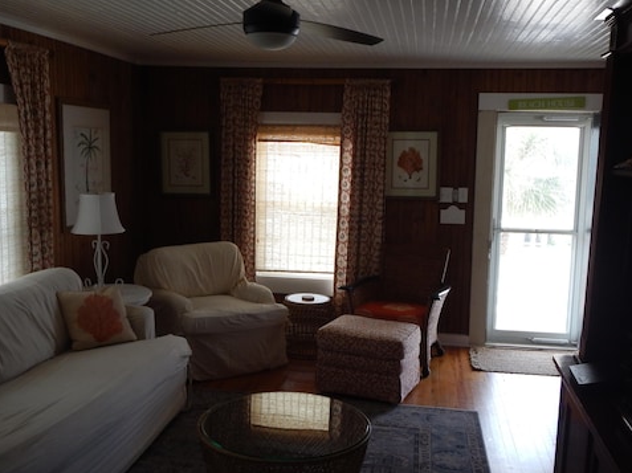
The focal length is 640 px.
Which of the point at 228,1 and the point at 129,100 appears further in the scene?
the point at 129,100

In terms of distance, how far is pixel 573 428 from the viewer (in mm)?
2515

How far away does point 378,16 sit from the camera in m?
3.70

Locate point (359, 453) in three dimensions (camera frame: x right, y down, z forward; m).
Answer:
(0.19, 0.96, 2.82)

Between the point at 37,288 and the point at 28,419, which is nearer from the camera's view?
the point at 28,419

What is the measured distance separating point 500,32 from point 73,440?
336 centimetres

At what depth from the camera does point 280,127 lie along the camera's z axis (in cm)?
572

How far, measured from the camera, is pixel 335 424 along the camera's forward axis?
3.19 m

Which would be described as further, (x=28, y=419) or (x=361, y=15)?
(x=361, y=15)

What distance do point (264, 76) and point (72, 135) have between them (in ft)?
5.89

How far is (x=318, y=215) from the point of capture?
578cm

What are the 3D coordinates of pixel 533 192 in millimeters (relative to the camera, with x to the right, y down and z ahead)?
(1903, -383, 5628)

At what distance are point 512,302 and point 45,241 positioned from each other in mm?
3899

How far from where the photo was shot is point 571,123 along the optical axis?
5.49m

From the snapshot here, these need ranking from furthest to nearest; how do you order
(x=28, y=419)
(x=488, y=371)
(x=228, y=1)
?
(x=488, y=371)
(x=228, y=1)
(x=28, y=419)

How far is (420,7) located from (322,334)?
87.6 inches

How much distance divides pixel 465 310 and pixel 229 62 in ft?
9.92

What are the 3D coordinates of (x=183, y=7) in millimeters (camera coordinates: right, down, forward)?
(-731, -1265, 3580)

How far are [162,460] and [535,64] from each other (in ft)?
13.7

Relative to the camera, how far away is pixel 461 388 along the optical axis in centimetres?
472

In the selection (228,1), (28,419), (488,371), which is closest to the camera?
(28,419)

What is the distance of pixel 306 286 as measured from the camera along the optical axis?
578 centimetres

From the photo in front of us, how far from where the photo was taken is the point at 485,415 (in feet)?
14.0
